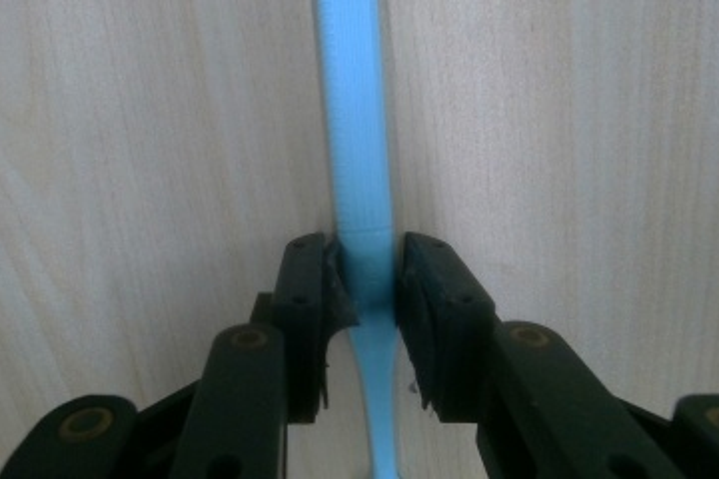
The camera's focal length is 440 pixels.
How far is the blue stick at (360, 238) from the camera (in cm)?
9.4
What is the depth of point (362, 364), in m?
0.11
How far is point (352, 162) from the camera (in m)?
0.09
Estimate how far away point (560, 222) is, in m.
0.11
